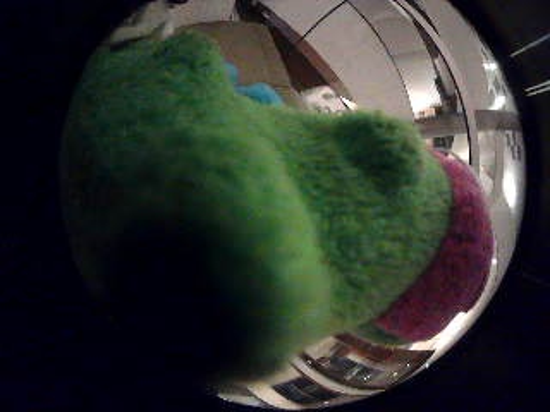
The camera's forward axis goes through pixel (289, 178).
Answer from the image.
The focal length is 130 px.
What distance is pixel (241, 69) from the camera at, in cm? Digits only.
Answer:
44.9
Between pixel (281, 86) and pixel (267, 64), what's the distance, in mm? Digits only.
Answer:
146
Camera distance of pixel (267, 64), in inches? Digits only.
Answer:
20.2
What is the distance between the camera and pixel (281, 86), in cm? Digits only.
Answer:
56.0
